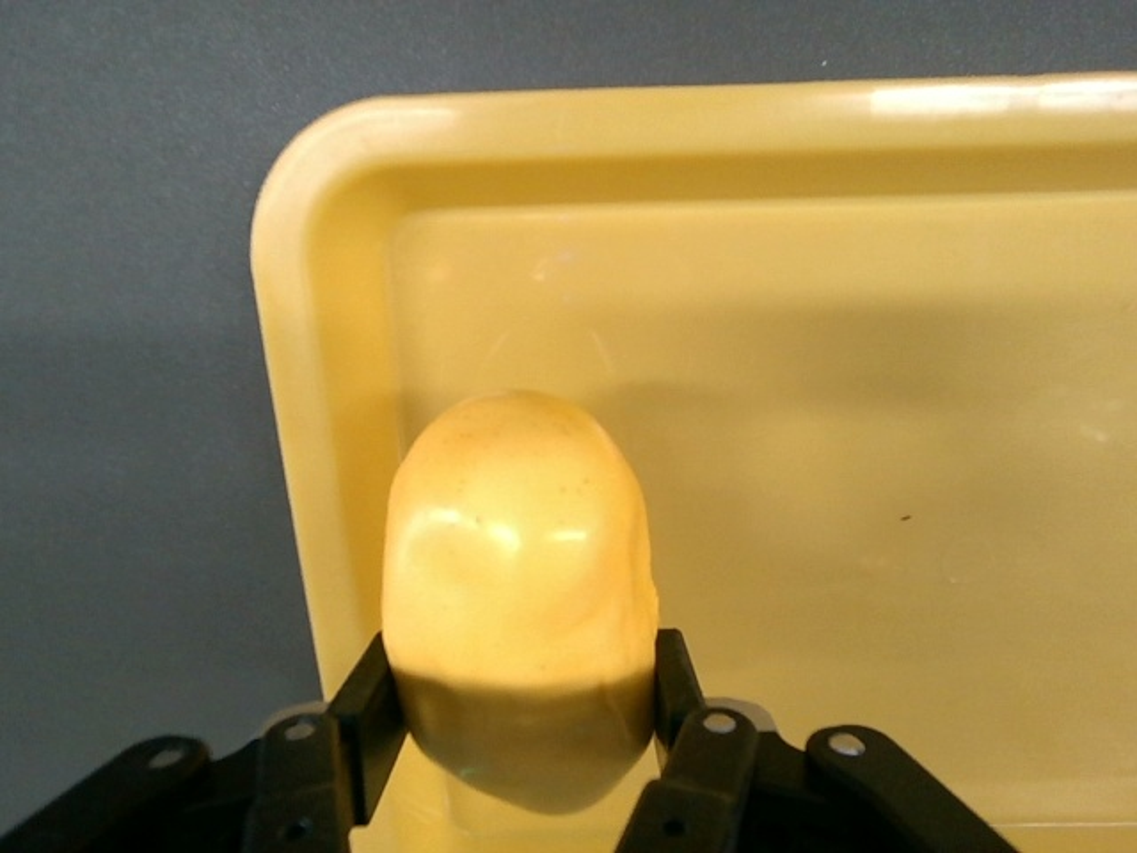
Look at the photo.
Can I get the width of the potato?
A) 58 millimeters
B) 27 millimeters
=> A
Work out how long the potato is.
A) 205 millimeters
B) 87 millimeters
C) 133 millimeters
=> B
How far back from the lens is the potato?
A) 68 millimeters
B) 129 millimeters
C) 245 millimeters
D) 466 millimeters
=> B
